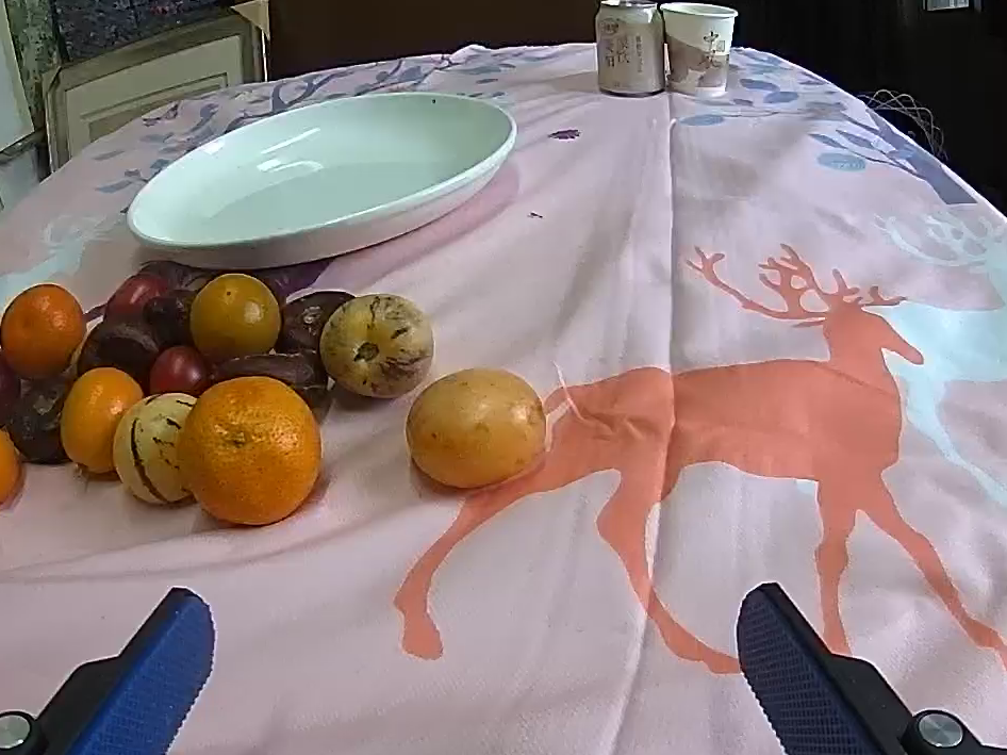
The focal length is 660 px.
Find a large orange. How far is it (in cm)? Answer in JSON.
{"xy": [251, 435], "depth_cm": 18.6}
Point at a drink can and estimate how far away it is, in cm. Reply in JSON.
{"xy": [630, 26], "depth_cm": 51.0}
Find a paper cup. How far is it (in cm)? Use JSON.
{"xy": [700, 31], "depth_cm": 49.3}
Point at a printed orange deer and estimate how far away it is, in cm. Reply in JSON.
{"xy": [795, 420], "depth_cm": 21.0}
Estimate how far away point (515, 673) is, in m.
0.151
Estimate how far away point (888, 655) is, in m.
0.138
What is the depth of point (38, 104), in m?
1.301
